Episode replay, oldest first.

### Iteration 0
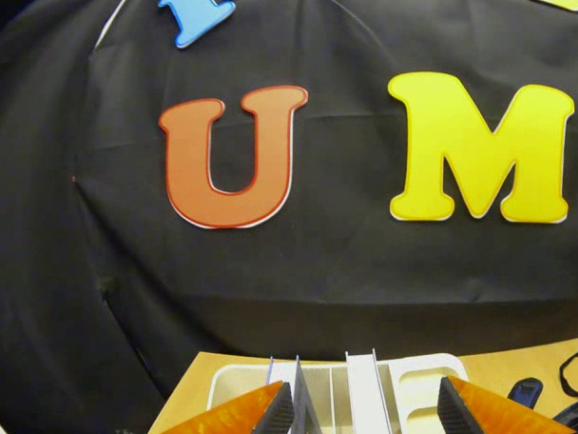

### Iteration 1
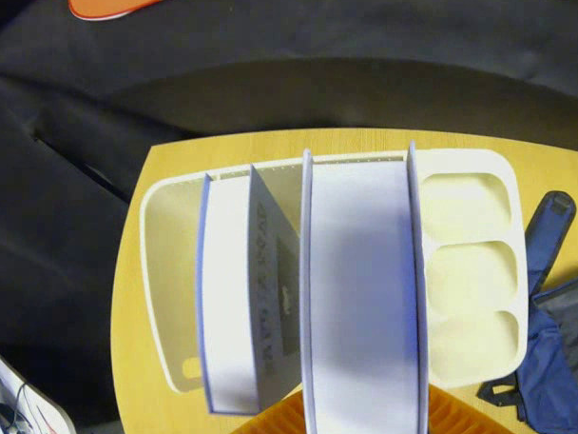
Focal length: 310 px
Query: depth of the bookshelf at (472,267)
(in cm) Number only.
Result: 19.1
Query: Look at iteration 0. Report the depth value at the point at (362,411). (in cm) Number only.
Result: 18.9
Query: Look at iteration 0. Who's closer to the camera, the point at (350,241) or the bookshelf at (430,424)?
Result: bookshelf at (430,424)
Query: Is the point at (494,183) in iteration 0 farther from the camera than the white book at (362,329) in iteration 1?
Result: Yes.
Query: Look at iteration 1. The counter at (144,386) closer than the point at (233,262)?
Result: No.
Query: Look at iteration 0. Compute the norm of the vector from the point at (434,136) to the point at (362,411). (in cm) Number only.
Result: 43.3
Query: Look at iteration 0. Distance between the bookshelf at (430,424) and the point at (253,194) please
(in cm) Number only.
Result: 45.3
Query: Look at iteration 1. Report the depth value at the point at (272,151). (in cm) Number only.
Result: 43.6
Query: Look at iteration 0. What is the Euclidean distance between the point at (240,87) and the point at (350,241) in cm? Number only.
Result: 36.2
